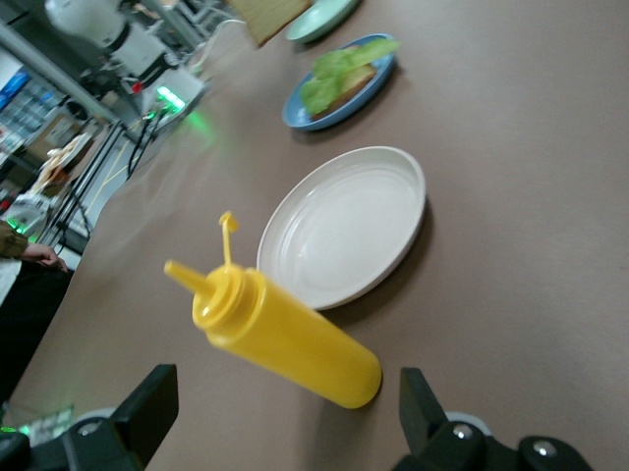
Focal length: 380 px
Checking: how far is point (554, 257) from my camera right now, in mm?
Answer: 259 millimetres.
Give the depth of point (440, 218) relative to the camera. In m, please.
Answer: 0.338 metres.
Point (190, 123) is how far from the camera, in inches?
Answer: 41.1 inches.
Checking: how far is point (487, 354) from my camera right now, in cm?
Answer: 24.9 centimetres.
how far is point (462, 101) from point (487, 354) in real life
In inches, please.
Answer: 11.1 inches.
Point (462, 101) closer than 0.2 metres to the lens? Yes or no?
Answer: No.
